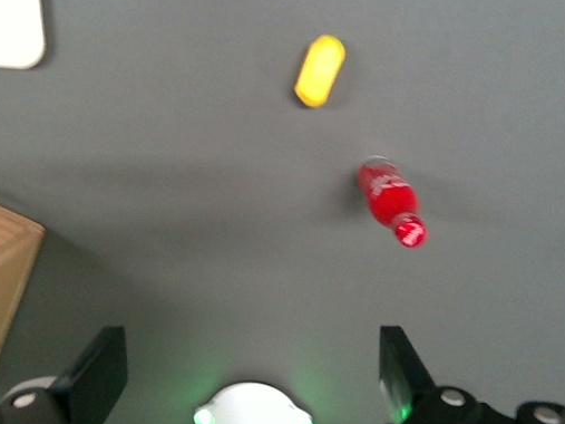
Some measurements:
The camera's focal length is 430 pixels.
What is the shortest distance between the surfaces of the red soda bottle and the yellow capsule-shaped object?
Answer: 9.8 cm
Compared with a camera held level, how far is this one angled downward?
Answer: 67°
